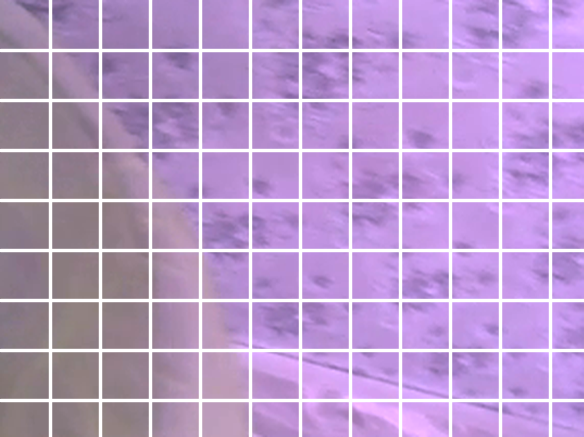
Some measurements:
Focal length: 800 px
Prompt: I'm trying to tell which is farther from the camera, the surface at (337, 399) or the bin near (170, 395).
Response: the surface at (337, 399)

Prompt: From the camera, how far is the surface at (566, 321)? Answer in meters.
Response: 0.479 metres

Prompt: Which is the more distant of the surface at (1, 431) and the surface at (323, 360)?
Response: the surface at (323, 360)

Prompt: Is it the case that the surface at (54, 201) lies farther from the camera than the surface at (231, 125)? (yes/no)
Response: no

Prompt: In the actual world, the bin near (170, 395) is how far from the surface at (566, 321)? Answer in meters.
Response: 0.361 metres

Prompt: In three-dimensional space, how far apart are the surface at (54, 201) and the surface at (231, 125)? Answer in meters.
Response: 0.166 metres

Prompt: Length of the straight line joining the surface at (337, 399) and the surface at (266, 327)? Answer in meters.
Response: 0.067 metres

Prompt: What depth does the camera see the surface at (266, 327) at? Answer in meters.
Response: 0.518 metres

